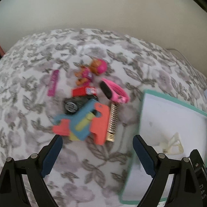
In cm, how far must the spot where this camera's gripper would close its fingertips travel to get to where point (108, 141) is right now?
6.3

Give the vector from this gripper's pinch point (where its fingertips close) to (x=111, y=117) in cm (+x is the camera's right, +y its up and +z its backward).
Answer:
(2.3, 1.7, -4.9)

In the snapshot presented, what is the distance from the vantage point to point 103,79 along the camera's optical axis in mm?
204

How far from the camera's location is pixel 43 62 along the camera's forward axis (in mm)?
269

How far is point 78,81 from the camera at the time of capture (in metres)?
0.214

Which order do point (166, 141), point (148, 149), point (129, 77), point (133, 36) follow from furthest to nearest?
point (133, 36) → point (129, 77) → point (166, 141) → point (148, 149)

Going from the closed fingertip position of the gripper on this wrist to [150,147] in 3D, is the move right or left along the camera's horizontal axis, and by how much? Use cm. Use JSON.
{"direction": "right", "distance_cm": 5.7}

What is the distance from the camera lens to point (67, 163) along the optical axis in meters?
0.158

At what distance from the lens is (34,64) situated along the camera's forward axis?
0.887ft

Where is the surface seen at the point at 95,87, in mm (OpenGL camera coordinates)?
(-17, 39, -227)

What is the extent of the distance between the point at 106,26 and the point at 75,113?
0.423m

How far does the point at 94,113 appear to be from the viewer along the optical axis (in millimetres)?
166

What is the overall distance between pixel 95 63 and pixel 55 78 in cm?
11.3

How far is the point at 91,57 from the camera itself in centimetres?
26.4

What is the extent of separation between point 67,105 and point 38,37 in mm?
541

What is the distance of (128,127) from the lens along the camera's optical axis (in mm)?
191

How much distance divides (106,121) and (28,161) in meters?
0.129

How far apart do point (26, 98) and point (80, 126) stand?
0.634 ft

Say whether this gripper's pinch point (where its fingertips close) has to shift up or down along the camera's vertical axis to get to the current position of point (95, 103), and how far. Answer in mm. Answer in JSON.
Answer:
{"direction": "up", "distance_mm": 42}

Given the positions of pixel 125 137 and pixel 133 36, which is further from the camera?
pixel 133 36

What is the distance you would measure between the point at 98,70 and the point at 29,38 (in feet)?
2.058

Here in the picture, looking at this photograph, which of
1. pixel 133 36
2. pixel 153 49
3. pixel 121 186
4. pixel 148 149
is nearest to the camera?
pixel 148 149

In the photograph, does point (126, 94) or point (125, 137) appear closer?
point (125, 137)

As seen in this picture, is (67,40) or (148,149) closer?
(148,149)

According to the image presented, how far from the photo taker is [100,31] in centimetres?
34.6

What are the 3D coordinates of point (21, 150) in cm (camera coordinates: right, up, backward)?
(-20.1, -11.4, -15.5)

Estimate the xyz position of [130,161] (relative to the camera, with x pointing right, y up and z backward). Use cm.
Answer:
(5.5, -11.3, -16.2)
